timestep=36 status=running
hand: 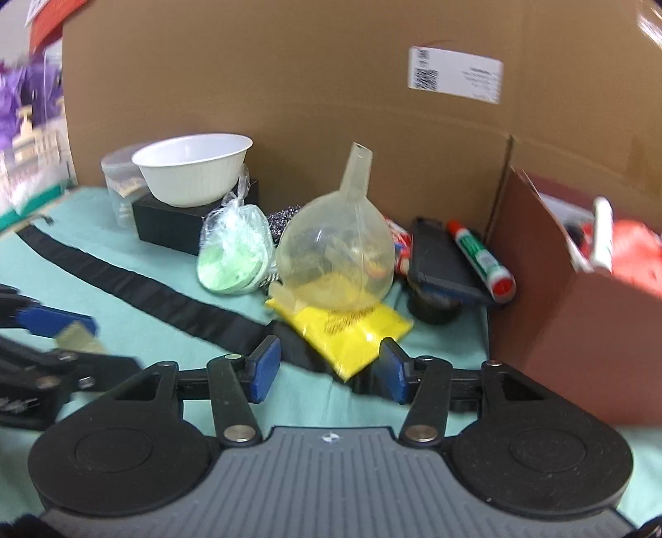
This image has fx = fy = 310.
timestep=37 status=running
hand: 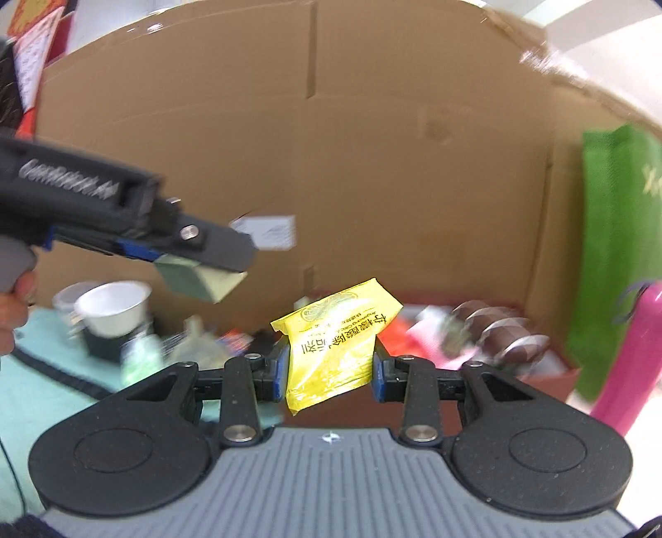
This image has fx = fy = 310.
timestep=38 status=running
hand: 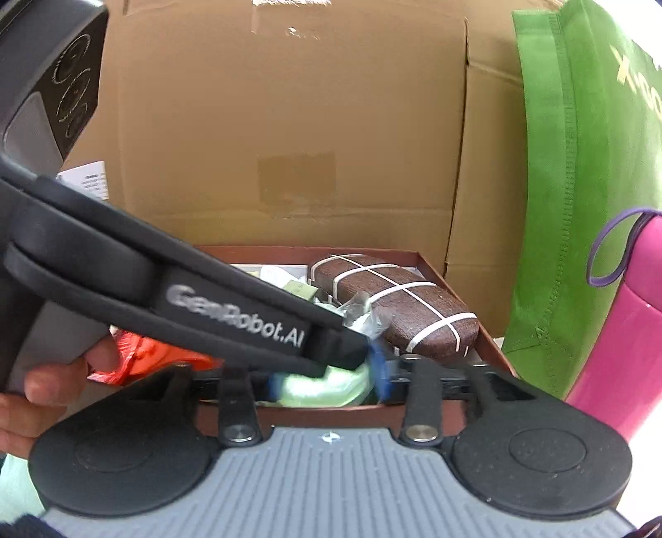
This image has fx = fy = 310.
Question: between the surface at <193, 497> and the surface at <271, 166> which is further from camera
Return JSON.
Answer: {"answer": "surface at <271, 166>"}

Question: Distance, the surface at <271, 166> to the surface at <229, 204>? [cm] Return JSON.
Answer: {"answer_cm": 4.7}

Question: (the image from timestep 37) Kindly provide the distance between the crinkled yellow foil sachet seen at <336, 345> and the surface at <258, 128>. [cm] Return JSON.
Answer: {"answer_cm": 29.6}

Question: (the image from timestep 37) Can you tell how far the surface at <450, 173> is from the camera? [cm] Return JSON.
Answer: {"answer_cm": 33.5}

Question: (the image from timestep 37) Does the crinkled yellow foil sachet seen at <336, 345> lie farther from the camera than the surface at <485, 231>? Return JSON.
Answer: {"answer": false}

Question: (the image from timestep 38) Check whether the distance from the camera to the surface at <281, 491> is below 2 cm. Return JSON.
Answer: {"answer": false}

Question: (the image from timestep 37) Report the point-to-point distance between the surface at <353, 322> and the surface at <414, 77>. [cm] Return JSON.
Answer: {"answer_cm": 30.8}

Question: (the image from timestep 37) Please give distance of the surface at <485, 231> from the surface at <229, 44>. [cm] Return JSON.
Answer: {"answer_cm": 40.0}

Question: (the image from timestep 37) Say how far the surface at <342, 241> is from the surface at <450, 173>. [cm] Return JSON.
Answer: {"answer_cm": 15.5}

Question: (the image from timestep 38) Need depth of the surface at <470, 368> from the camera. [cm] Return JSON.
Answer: {"answer_cm": 8.7}

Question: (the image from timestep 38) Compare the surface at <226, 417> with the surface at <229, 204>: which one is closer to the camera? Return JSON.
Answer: {"answer": "surface at <226, 417>"}

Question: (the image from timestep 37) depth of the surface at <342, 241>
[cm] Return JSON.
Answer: {"answer_cm": 37.1}

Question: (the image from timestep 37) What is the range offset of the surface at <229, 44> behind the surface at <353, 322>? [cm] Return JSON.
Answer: {"answer_cm": 15.3}

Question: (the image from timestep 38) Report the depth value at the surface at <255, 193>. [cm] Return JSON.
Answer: {"answer_cm": 23.9}

